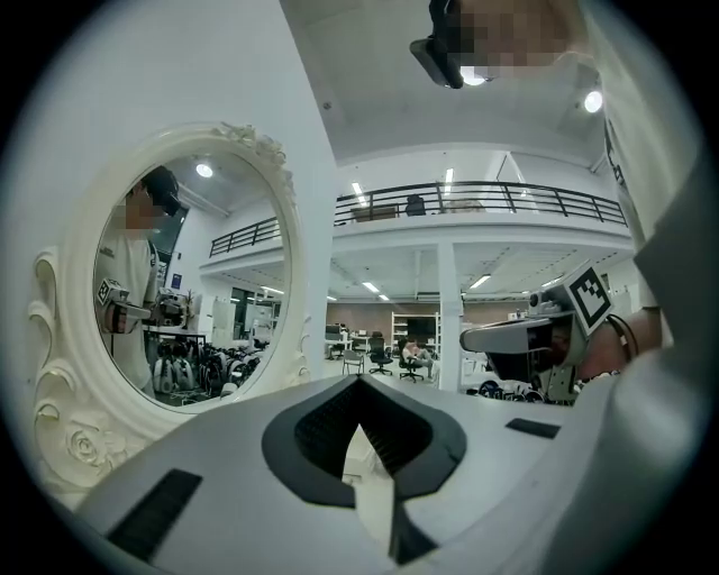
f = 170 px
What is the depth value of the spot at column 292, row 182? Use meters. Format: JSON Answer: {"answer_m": 0.45}
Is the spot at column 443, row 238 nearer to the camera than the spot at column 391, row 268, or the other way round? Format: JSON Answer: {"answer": "spot at column 443, row 238"}
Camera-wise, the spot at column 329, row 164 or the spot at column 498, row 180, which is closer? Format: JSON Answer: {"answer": "spot at column 329, row 164"}
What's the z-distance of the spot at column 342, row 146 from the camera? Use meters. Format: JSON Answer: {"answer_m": 3.41}
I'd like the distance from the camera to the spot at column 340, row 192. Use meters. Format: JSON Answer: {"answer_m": 4.98}
